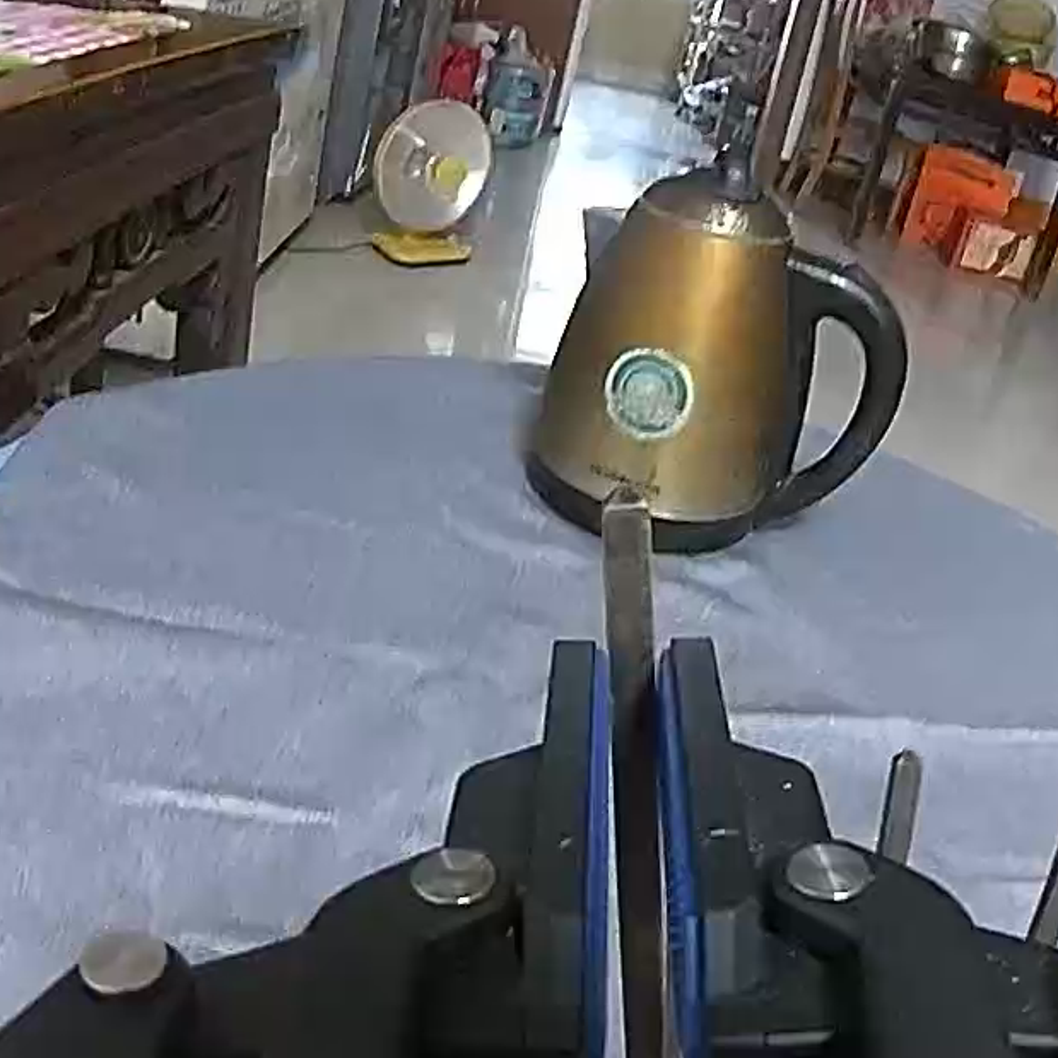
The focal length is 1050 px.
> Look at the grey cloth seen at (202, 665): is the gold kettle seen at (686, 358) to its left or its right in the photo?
right
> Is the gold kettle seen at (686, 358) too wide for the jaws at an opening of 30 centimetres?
no
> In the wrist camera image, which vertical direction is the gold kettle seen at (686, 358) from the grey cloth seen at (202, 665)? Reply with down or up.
up
